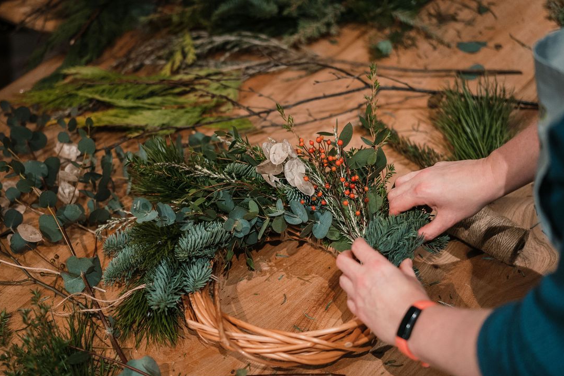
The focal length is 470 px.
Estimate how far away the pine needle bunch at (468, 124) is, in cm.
116.6
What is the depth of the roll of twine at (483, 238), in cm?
94.5
